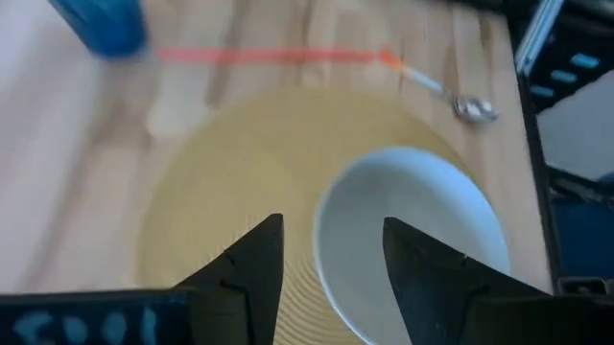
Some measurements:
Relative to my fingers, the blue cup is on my left.
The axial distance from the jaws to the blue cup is 0.217m.
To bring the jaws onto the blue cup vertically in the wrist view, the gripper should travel 0.091m up.
